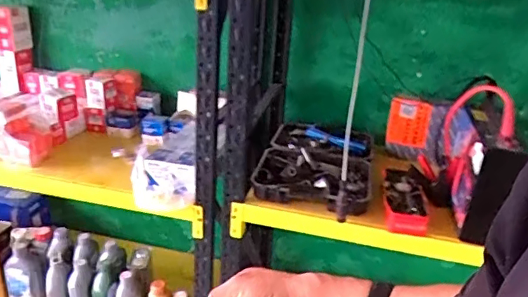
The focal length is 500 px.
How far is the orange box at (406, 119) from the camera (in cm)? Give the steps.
Edge pixels: (413, 99), (404, 146)
True span ≈ 13.9 cm
Span in pixels = √((413 - 404)² + (146 - 99)²) = 48 px
Distance = focal length · true span / span in pixels = 500 · 13.9 / 48 = 144.8 cm
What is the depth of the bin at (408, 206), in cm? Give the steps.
Edge pixels: (402, 169), (408, 234)
True span ≈ 15.8 cm
Span in pixels = √((408 - 402)² + (234 - 169)²) = 65 px
Distance = focal length · true span / span in pixels = 500 · 15.8 / 65 = 121.5 cm
